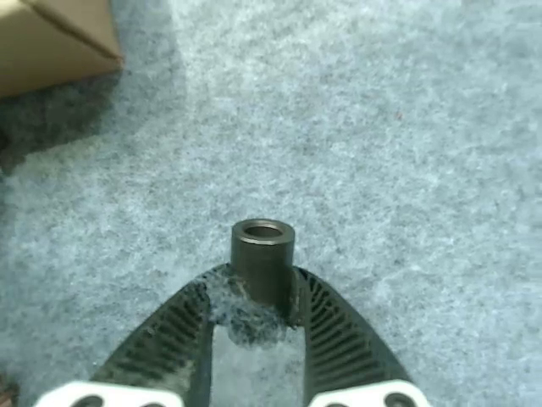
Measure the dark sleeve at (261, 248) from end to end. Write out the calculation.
Physical size ≈ 2.5 cm
Endpoints: (260, 302), (263, 219)
Size in the image = √((263 − 260)² + (302 − 219)²) = 83 px
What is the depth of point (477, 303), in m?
0.143
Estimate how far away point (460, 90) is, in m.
0.138
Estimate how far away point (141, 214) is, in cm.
14.9
